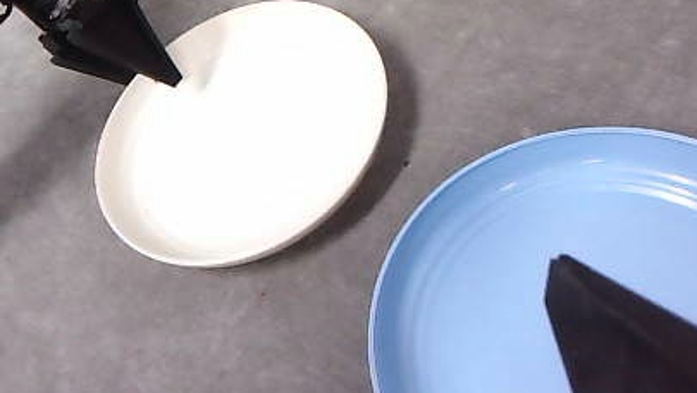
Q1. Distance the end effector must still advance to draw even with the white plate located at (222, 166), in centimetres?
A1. 33.5 centimeters in the pointing direction.

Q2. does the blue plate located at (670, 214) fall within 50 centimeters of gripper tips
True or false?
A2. true

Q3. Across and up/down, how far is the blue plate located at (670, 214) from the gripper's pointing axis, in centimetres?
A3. Move the gripper 18.6 centimeters to the right and 10.8 centimeters down.

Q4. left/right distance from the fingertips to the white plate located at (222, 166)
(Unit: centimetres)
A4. About 2.5 centimeters to the left, I think.

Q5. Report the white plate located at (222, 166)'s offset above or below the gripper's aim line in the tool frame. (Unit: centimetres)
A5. It's 14.6 centimeters down in the gripper's frame.

